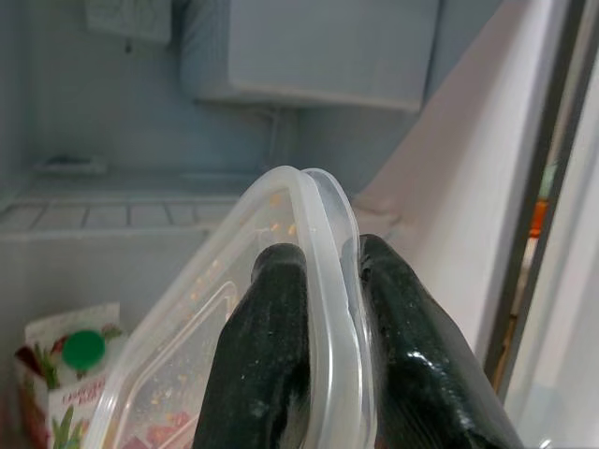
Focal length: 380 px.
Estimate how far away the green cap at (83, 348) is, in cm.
28.3
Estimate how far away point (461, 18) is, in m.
0.299
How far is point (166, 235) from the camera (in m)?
0.293
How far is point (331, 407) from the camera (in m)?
0.066
